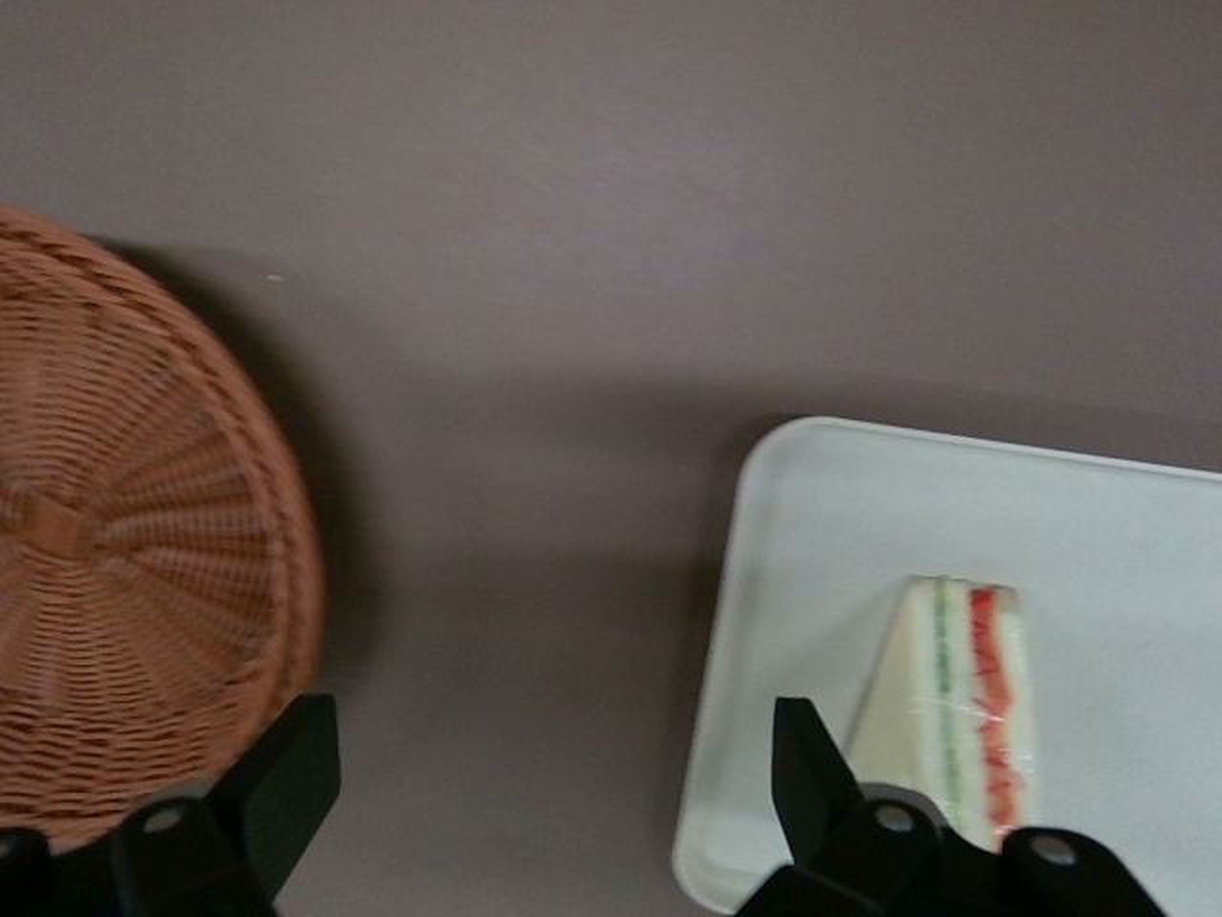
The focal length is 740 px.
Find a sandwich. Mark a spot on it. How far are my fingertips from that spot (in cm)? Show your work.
Where the fingertips would meet: pixel (561, 705), depth ≈ 16.3 cm
Sandwich: pixel (955, 698), depth ≈ 31.4 cm
Forward = object depth - fingertip depth = 31.4 - 16.3 = 15.1 cm
Right of the fingertips ≈ 15.7 cm
Down from the fingertips ≈ 4.6 cm
Straight-line distance = sqrt(forward^2 + right^2 + down^2) = sqrt(15.1^2 + 15.7^2 + 4.6^2) = 22.3 cm
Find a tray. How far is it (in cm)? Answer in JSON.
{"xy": [917, 516], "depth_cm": 34.0}
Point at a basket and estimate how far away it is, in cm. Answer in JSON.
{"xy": [134, 554], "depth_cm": 36.3}
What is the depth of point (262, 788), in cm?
11.5
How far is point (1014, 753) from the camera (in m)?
0.300
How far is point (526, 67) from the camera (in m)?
0.311
